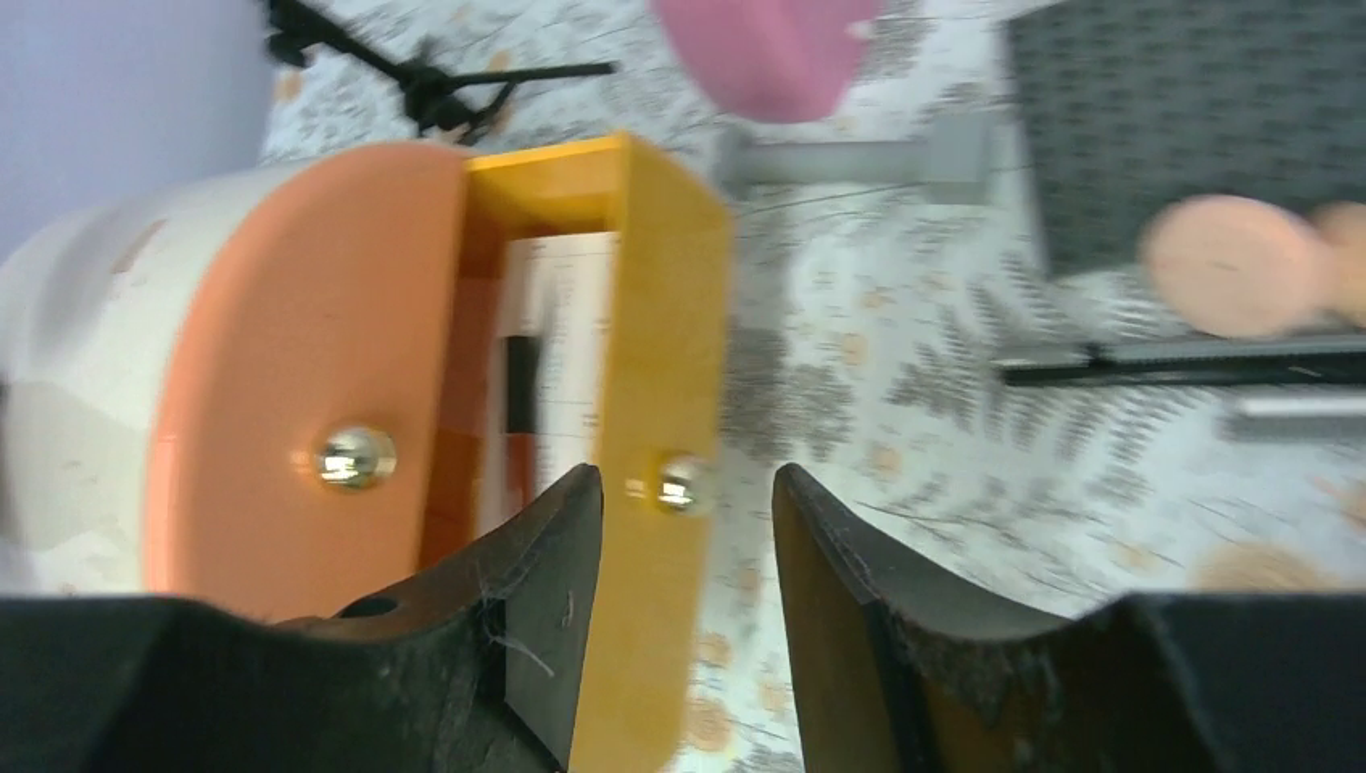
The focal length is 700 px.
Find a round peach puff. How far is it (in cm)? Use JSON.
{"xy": [1231, 266], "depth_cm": 25.2}
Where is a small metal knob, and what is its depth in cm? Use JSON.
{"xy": [683, 485], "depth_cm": 23.2}
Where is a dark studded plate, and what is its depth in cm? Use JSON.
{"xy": [1176, 113], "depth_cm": 28.9}
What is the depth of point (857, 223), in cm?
35.8
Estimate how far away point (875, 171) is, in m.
0.337
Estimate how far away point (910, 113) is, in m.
0.350
